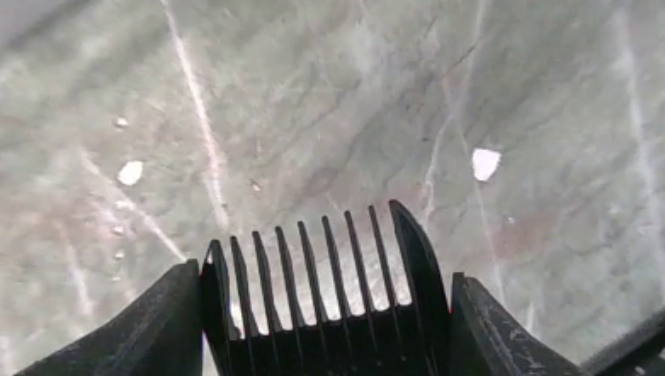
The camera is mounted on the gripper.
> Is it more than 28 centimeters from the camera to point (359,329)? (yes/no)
No
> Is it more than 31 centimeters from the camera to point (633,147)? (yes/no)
No
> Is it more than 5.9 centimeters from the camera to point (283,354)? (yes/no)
Yes
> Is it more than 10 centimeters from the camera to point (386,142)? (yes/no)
Yes
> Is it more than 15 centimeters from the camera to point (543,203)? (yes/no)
Yes
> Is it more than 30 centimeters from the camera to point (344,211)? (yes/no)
No
